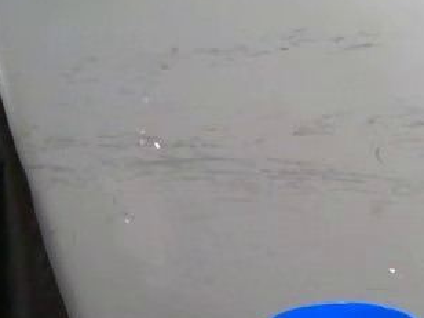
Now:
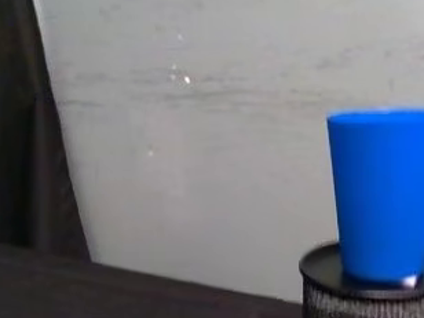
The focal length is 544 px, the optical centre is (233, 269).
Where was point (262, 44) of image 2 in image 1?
[233, 109]
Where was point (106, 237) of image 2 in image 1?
[88, 307]
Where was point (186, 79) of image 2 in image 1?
[156, 144]
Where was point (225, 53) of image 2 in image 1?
[194, 117]
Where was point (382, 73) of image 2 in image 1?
[367, 141]
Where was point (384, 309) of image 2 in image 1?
out of view
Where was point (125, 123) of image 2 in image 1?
[98, 189]
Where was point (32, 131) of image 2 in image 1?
[0, 203]
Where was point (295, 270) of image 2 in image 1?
out of view
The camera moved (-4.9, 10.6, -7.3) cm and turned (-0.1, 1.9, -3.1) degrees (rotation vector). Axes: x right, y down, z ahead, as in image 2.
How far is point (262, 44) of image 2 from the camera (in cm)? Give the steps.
Same point in image 1: (233, 109)
Lens distortion: small
With the camera's turn undone = (233, 109) rotated by (0.1, -1.9, 3.1) degrees = (224, 108)
Shift in y = 108 - 44 = 64 px
Pixels from centre = 108 - 269 = -161 px
Depth = (focal length · move down - pixels from centre · move ahead) / shift = (544 · 10.6 - (-161) · (-7.3)) / 64 = (5766.4 - 1175.3) / 64 = 4591.1 / 64 = 71.7 cm
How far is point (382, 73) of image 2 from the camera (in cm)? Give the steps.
Same point in image 1: (367, 141)
Lens distortion: small
With the camera's turn undone = (367, 141) rotated by (0.1, -1.9, 3.1) degrees = (355, 148)
Shift in y = 148 - 73 = 75 px
Pixels from centre = 148 - 269 = -121 px
Depth = (focal length · move down - pixels from centre · move ahead) / shift = (544 · 10.6 - (-121) · (-7.3)) / 75 = (5766.4 - 883.3) / 75 = 4883.1 / 75 = 65.1 cm
